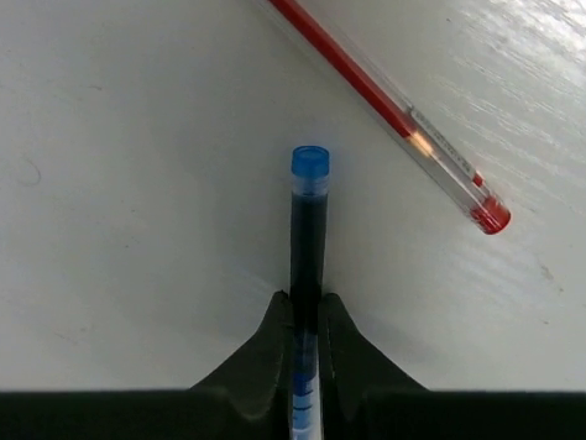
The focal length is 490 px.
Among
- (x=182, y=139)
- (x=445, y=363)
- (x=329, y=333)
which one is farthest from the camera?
(x=445, y=363)

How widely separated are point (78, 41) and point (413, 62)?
0.262 ft

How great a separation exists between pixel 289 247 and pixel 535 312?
7.3 cm

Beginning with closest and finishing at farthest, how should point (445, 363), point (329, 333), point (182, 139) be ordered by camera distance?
point (329, 333) → point (182, 139) → point (445, 363)

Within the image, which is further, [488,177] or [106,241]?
[106,241]

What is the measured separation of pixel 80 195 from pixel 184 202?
32 mm

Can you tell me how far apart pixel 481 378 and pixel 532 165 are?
0.243 feet

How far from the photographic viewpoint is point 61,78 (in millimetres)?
126

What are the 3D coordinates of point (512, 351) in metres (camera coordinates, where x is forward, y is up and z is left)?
(0.143, -0.040, -0.067)

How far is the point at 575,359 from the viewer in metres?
0.140

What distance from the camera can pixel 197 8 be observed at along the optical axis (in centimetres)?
11.1

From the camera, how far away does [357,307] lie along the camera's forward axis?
0.146 metres

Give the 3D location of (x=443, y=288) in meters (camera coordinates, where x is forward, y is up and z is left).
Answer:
(0.136, -0.020, -0.043)

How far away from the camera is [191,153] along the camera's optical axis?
0.130 m

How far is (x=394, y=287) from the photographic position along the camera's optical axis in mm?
139

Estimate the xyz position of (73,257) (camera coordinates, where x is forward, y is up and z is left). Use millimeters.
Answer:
(157, -12, 69)

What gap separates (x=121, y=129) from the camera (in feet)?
0.427

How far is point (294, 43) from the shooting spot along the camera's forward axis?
0.362ft

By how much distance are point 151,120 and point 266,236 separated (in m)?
0.043

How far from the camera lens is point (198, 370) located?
0.173 metres

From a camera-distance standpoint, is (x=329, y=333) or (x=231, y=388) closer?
(x=231, y=388)

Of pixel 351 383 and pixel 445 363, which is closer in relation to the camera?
pixel 351 383
